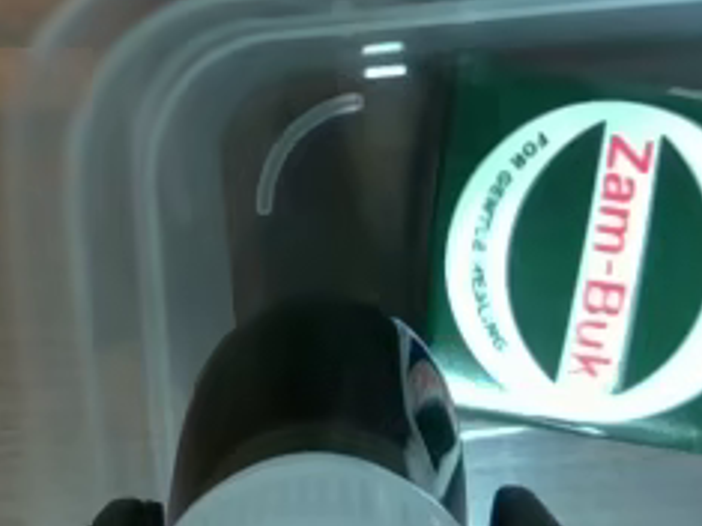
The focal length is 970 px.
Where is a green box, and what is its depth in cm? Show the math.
Position in the image: (619, 189)
Edge pixels: (585, 429), (637, 90)
Size in the image = √((637 - 585)² + (429 - 90)²) = 343 px
True size ≈ 5.9 cm
Depth = focal length × true size / size in the image = 970 × 5.9 / 343 = 16.7 cm
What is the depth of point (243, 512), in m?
0.071
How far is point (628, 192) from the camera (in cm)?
16.4
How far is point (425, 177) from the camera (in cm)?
19.2
